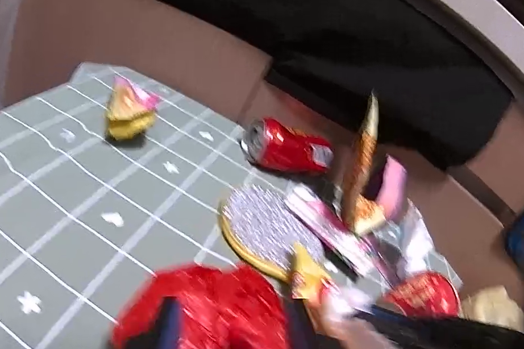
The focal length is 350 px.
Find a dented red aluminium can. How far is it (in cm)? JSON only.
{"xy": [269, 144], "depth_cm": 38.5}
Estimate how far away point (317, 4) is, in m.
0.36
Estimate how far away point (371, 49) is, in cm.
37.4
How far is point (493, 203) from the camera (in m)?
0.43
